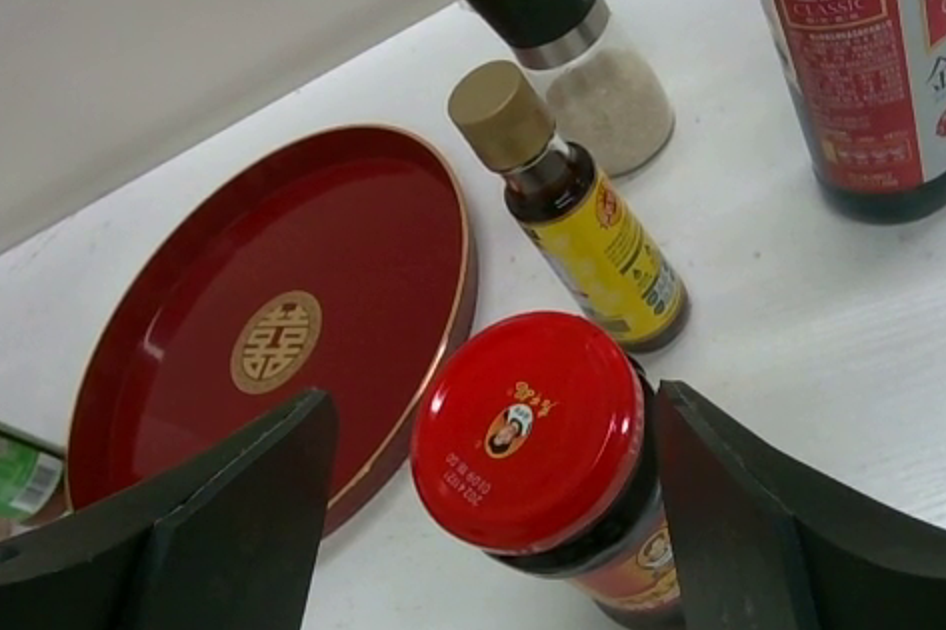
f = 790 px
Query: distance from fingertips to the plate @ x=323, y=273?
(A) 18.5 centimeters (B) 36.9 centimeters
Result: (B)
Query: distance from fingertips to the red lid @ x=531, y=423?
(A) 2.6 centimeters (B) 5.4 centimeters
Result: (B)
